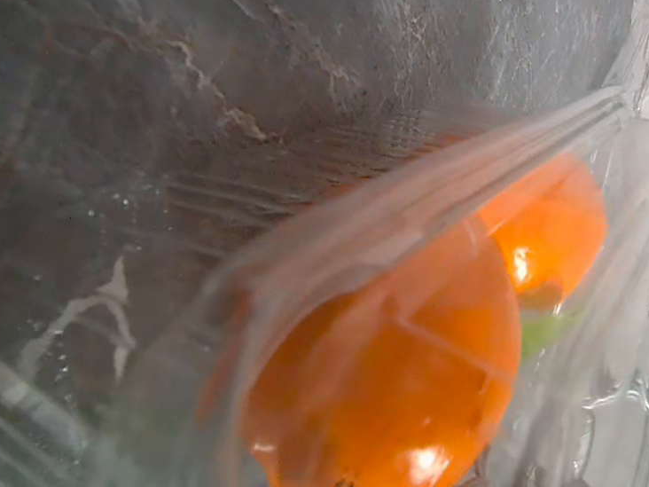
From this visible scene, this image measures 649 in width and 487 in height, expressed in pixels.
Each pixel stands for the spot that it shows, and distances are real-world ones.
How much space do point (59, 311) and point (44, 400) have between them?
15 mm

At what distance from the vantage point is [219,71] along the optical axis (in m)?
0.12

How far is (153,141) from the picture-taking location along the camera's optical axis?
11.2 centimetres

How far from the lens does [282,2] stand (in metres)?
0.12

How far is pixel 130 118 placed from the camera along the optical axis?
0.11 m

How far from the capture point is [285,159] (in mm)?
140

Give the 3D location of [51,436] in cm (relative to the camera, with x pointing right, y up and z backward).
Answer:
(-4.3, -3.0, -11.8)

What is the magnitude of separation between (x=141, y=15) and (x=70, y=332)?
0.05 metres

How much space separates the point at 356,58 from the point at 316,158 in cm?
2.5

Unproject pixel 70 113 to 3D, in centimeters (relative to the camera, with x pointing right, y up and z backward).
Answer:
(-3.5, 1.8, -9.9)

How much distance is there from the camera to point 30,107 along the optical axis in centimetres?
9.4

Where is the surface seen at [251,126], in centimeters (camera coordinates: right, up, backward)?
(-1.3, 2.3, -12.9)

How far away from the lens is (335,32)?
0.14 m

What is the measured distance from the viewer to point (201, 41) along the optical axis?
112mm

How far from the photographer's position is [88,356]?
0.12m
